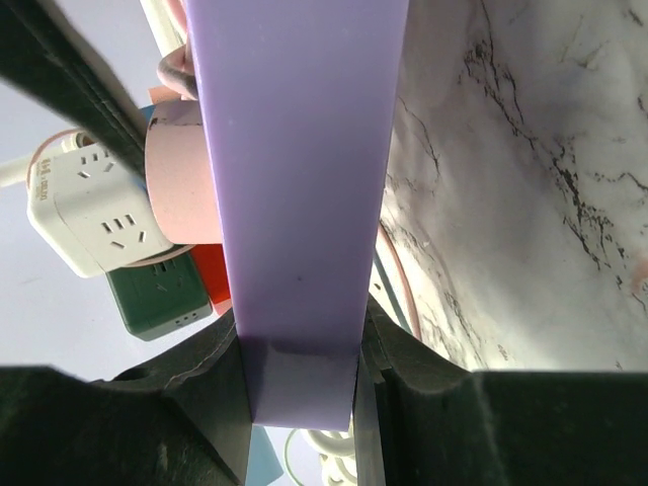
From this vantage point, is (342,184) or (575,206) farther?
(575,206)

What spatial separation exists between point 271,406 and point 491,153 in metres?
0.096

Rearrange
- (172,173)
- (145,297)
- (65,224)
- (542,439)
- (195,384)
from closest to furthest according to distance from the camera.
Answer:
(542,439), (195,384), (172,173), (65,224), (145,297)

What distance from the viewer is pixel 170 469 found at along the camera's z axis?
61 mm

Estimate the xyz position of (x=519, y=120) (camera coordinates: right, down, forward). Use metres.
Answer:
(0.050, -0.033, 0.102)

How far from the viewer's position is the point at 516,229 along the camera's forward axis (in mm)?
118

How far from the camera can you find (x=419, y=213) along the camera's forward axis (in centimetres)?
16.3

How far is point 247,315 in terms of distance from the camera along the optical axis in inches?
3.63

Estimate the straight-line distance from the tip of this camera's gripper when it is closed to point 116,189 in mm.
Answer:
117

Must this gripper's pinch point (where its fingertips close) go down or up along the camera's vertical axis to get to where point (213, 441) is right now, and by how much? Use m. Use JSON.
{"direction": "down", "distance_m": 0.018}

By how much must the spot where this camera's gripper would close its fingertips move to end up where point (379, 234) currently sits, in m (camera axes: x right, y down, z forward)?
(0.033, -0.026, 0.054)

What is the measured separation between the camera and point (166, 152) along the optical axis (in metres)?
0.090

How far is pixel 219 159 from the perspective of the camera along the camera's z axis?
0.069m

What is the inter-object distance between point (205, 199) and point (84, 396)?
0.205 ft

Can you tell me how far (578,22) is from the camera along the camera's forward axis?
80 mm

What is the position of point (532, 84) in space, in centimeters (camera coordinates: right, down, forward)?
(5.0, -3.9, 9.5)

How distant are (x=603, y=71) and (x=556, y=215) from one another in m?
0.036

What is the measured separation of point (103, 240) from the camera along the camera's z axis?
0.206m

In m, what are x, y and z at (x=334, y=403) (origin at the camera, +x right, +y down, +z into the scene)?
(0.002, 0.043, 0.111)

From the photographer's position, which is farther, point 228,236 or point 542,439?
point 228,236

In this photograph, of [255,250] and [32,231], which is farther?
[32,231]

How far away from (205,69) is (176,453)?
5.9 cm

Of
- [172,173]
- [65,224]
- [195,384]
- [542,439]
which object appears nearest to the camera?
[542,439]

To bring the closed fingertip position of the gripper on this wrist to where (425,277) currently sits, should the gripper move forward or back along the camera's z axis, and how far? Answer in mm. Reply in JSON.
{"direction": "forward", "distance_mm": 30}

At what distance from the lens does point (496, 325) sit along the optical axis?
0.146 m

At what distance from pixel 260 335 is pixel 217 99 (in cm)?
5.5

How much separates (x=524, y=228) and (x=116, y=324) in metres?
0.649
